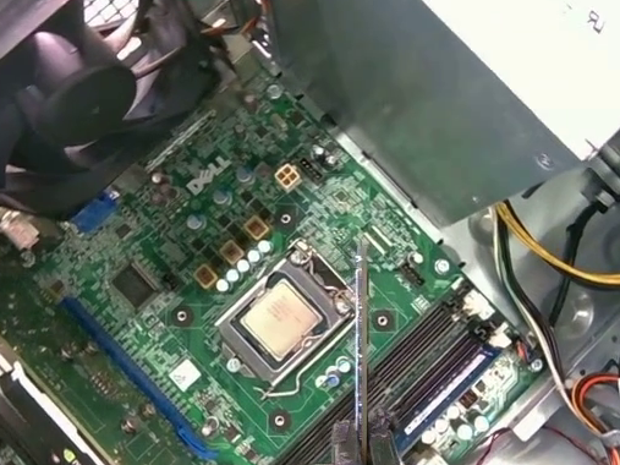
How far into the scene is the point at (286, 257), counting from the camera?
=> Around 0.258m.
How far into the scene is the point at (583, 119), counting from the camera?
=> Around 0.121m.
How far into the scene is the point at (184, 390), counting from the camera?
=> Around 0.253m.
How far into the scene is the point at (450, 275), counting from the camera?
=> Around 0.258m.
